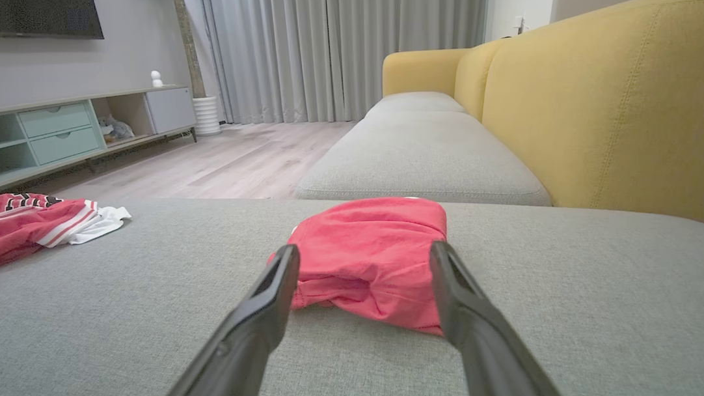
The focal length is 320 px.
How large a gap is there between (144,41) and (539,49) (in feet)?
10.83

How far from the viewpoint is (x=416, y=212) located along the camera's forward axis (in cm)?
30.8

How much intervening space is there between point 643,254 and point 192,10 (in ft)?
14.40

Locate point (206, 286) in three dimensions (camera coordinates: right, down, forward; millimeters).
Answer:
(-140, 86, 305)

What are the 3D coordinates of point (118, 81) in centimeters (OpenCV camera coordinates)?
(-191.9, -95.2, 272.0)

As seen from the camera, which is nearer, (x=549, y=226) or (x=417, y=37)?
(x=549, y=226)

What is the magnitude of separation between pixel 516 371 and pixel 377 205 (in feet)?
0.90

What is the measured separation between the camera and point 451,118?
134.6cm

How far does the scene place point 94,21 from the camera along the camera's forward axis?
240.9 cm

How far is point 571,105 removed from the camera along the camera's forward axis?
2.097 feet

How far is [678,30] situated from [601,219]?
1.029ft

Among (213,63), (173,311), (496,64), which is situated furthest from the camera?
(213,63)

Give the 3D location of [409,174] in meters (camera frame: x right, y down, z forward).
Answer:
(0.125, -0.051, 0.702)

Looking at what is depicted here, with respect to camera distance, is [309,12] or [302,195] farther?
[309,12]

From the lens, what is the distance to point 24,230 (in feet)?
1.26

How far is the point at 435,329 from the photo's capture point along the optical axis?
23.0 cm

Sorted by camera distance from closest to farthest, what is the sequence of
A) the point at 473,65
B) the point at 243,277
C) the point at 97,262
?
1. the point at 243,277
2. the point at 97,262
3. the point at 473,65

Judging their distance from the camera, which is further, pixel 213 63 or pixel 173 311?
pixel 213 63

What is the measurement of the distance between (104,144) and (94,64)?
0.79 metres

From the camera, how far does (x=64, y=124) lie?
1946 millimetres

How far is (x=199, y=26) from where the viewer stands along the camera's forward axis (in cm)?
373.7

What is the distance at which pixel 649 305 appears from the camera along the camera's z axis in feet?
0.82

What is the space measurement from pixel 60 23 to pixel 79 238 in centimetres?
263.9
